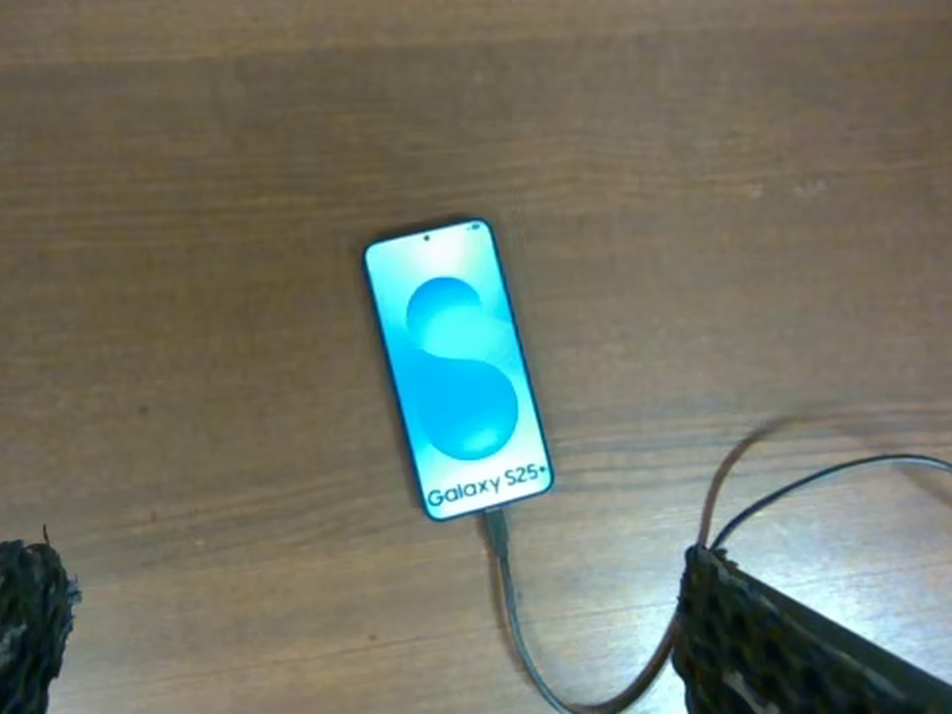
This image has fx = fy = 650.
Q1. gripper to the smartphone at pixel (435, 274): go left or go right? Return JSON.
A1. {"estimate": "right"}

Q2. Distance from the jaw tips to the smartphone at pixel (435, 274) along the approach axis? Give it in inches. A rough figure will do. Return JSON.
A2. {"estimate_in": 11}

